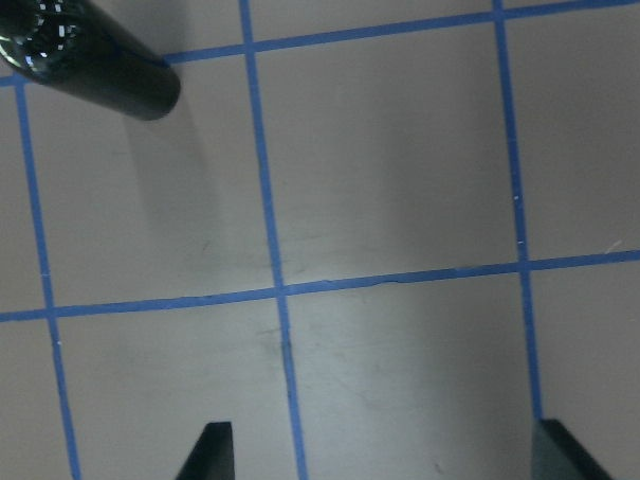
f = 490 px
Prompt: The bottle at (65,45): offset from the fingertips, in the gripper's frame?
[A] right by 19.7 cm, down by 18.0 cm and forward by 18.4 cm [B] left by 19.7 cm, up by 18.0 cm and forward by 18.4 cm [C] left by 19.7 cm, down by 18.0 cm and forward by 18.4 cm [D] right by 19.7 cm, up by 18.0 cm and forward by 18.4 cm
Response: [B] left by 19.7 cm, up by 18.0 cm and forward by 18.4 cm

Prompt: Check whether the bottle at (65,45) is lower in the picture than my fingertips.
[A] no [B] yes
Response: [A] no

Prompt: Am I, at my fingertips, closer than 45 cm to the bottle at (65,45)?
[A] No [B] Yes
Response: [B] Yes

